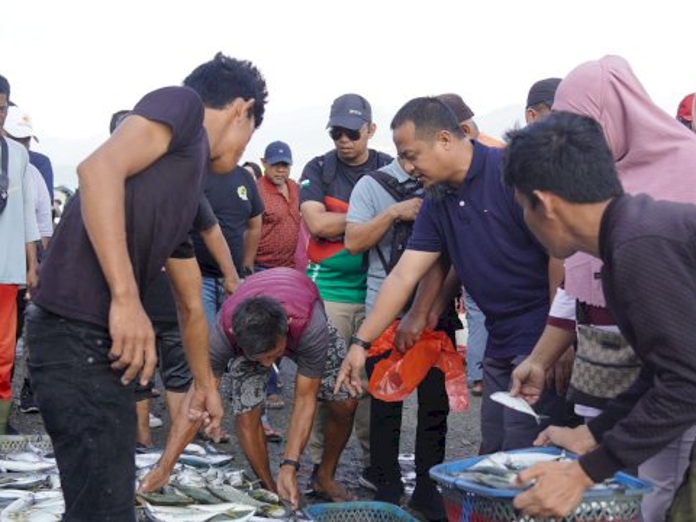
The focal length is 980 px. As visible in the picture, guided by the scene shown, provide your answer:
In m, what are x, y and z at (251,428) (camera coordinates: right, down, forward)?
(-0.54, 0.94, 5.55)

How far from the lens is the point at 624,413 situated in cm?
275

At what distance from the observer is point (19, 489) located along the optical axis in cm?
500

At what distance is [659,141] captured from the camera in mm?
3353

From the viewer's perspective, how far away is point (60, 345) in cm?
298

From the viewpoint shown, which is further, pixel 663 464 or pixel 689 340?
pixel 663 464

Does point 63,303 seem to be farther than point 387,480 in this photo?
No

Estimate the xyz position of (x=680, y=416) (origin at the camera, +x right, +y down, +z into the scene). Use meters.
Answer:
(0.80, 0.38, 2.38)

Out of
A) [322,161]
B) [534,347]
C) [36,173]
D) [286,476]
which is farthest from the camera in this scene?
[36,173]

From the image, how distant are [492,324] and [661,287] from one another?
2142 mm

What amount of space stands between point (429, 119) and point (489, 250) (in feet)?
2.13

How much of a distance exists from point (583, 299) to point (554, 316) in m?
0.28

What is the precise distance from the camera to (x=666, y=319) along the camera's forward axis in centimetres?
233

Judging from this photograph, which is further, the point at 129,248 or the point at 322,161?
the point at 322,161

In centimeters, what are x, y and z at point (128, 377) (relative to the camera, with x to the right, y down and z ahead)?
(-66, 35, 297)

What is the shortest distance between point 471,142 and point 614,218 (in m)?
2.18

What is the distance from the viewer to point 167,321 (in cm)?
643

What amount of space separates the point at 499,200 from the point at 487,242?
0.19m

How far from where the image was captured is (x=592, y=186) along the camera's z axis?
2.47 meters

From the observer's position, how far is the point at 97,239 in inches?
110

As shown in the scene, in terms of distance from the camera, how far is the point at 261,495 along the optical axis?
4932mm

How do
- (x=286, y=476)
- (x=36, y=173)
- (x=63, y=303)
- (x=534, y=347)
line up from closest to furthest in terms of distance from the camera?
1. (x=63, y=303)
2. (x=534, y=347)
3. (x=286, y=476)
4. (x=36, y=173)

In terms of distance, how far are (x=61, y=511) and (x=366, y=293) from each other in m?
2.31
